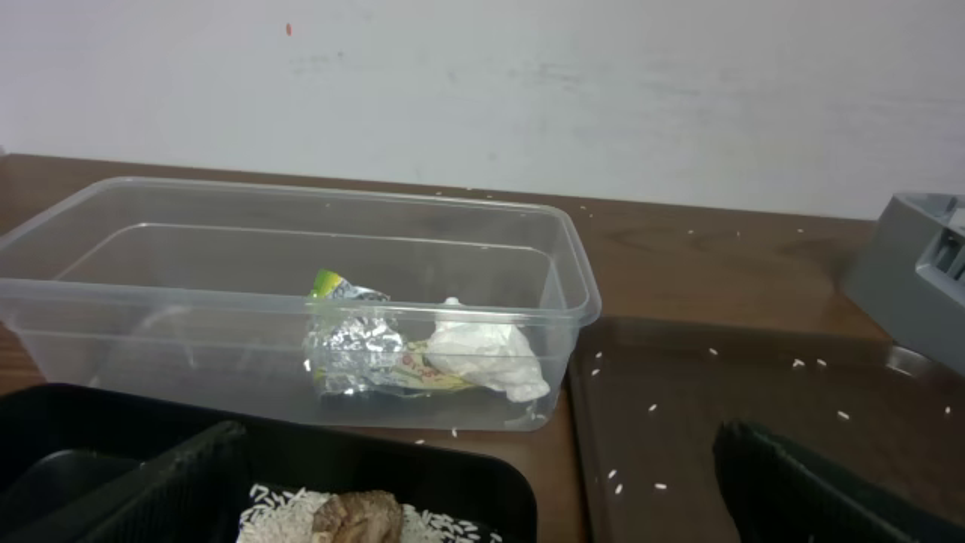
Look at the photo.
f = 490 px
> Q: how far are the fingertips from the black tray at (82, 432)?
269 millimetres.
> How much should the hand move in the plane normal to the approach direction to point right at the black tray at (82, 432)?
Left 212 millimetres, down 115 millimetres.
